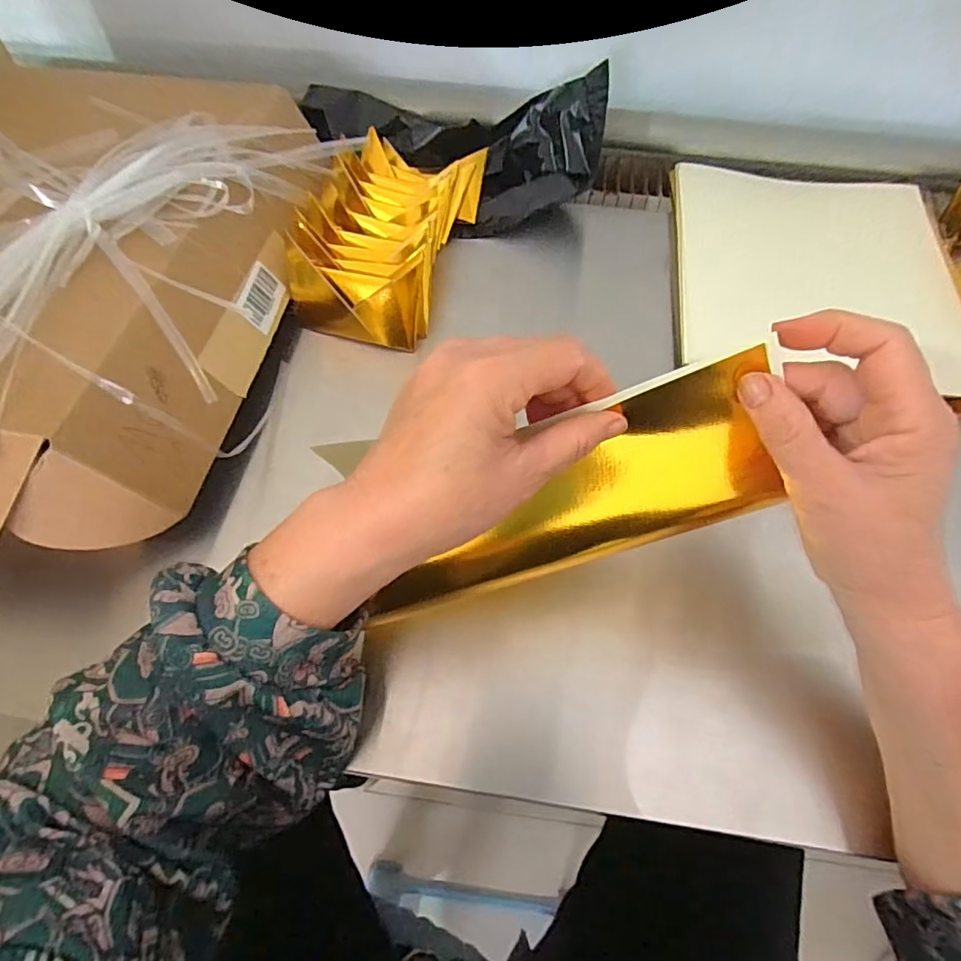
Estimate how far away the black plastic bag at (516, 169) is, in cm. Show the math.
Endpoints: (301, 112), (610, 86)
Physical size ≈ 27.7 cm
Size in the image = sqrt((610 - 301)^2 + (112 - 86)^2) = 310 px
Focal length ≈ 560 px
Distance from the camera = focal length * physical size / size in the image = 560 * 27.7 / 310 = 50.0 cm
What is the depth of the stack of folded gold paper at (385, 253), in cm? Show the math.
Endpoints: (482, 149), (399, 350)
Physical size ≈ 18.1 cm
Size in the image = sqrt((482 - 399)^2 + (350 - 149)^2) = 217 px
Distance from the camera = focal length * physical size / size in the image = 560 * 18.1 / 217 = 46.7 cm
